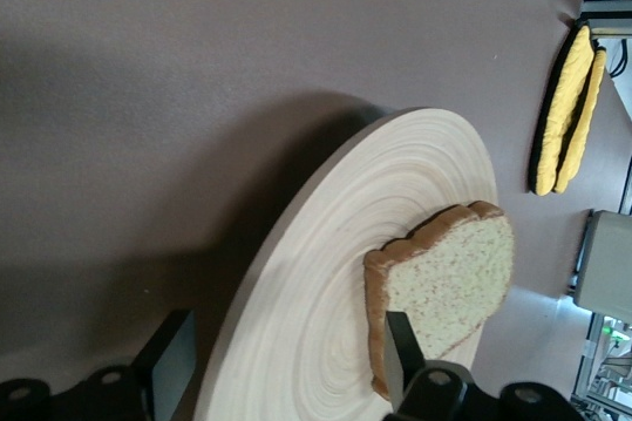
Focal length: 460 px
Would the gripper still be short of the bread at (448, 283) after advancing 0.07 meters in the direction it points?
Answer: Yes
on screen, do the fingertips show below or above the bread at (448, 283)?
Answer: Below
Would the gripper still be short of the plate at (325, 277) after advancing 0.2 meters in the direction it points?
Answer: No
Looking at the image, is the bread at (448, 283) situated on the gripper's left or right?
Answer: right
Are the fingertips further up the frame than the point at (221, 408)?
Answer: Yes
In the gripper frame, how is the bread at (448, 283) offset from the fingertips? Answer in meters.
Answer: 0.104 to the right, then 0.029 down, then 0.159 forward
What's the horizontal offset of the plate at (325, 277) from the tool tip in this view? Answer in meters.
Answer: 0.015 to the right
